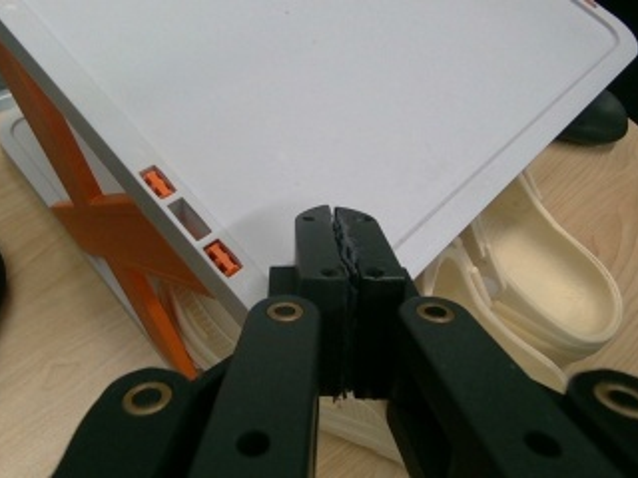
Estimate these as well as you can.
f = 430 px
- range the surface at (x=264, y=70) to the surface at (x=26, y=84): 8 cm.
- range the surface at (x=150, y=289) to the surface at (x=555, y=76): 20 cm.
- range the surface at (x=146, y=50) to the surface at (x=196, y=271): 7 cm.
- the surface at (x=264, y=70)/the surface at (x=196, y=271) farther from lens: The surface at (x=264, y=70).
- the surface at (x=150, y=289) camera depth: 20 cm.
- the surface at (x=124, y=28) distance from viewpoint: 13 cm.
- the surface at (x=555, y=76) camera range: 18 cm.
